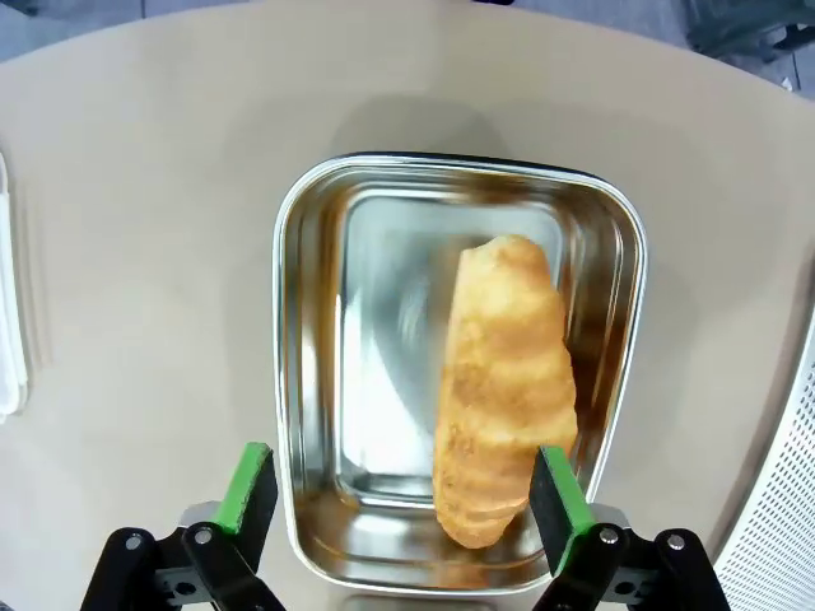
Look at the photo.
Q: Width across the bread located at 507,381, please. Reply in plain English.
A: The real-world width of the bread located at 507,381 is close to 5.0 centimeters.
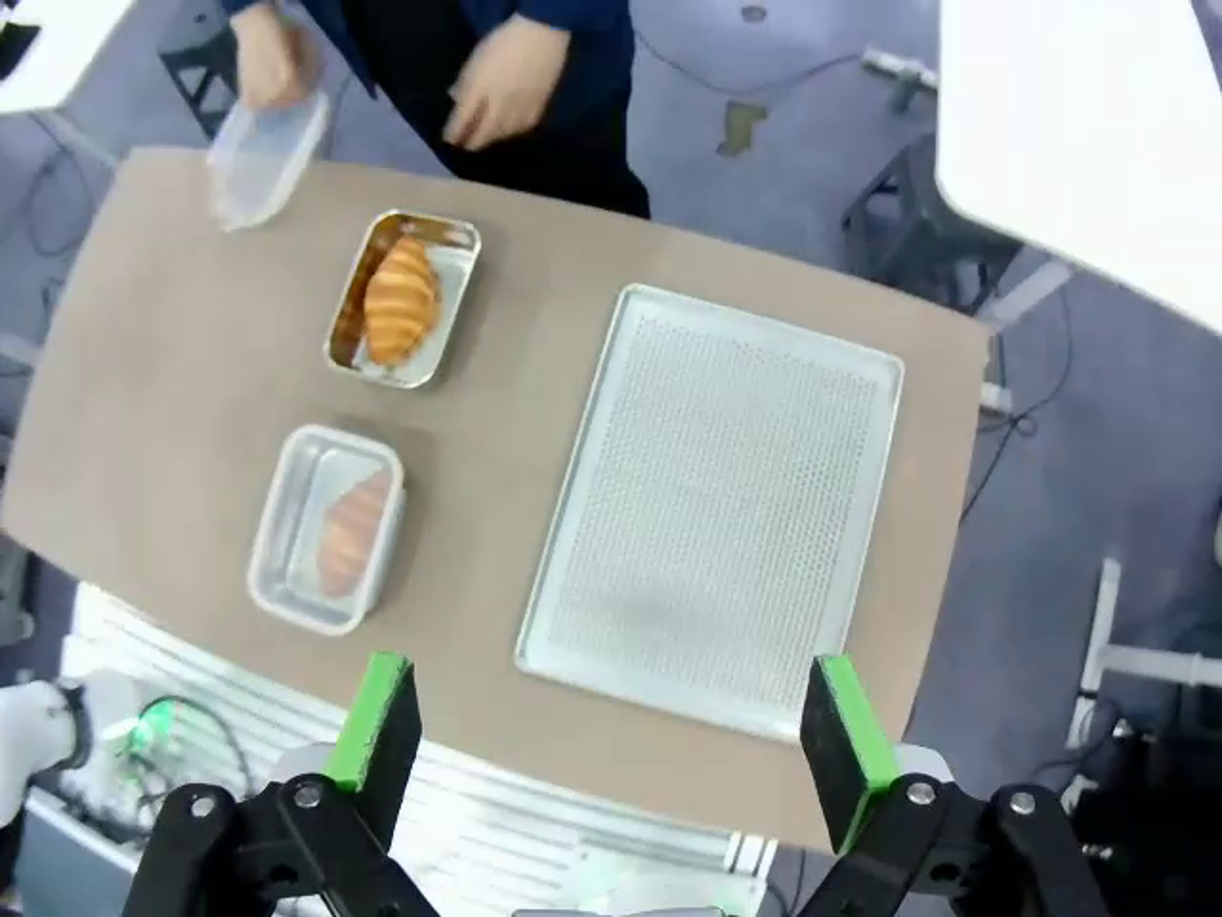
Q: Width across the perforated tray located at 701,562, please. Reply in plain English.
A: The real-world width of the perforated tray located at 701,562 is close to 30.6 centimeters.
